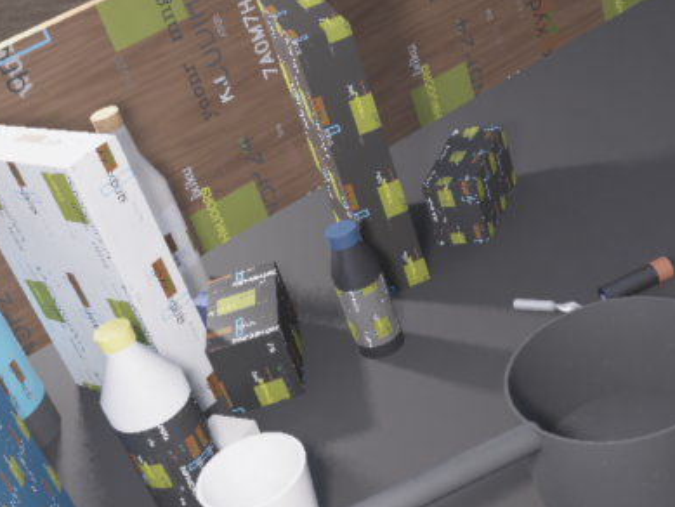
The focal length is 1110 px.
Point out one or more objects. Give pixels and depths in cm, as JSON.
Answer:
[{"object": "pot", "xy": [602, 396], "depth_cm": 91.3}, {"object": "bottle", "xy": [157, 422], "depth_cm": 88.5}, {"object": "box", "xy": [84, 247], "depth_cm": 100.4}]

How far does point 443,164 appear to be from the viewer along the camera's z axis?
120.6 cm

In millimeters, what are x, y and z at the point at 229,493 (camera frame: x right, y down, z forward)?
(-84, 187, 860)

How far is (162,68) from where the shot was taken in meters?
1.435

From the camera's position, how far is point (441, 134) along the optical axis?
144.8 cm

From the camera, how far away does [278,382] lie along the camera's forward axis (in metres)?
1.049

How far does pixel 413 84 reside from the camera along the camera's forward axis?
5.379 ft

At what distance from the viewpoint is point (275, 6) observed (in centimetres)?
113.4

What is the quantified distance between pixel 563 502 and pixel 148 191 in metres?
0.607

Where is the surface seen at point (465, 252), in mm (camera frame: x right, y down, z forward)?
(137, -1, 1183)

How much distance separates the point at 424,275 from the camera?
1157mm

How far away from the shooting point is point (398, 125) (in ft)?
5.402
